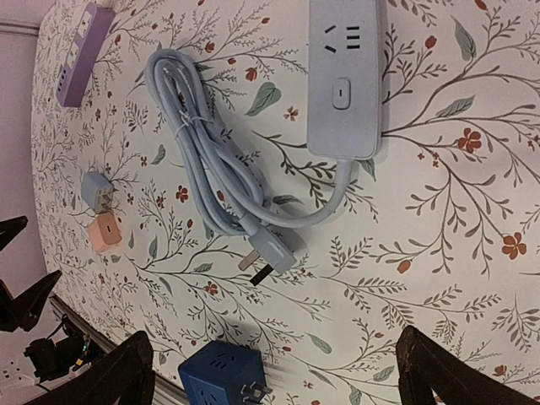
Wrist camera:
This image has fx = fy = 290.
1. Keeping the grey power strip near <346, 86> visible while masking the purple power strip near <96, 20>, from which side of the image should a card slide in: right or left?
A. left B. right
A. left
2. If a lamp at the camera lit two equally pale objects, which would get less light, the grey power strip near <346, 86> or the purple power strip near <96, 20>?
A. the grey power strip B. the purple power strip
B. the purple power strip
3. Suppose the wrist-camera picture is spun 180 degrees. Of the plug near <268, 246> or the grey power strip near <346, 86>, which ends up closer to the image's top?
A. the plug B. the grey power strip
A. the plug
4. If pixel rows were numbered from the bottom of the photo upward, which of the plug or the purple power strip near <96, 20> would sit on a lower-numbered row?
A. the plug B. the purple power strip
A. the plug
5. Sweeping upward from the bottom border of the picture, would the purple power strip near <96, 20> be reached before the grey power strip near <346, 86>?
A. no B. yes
A. no
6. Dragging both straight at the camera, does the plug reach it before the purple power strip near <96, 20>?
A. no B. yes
B. yes
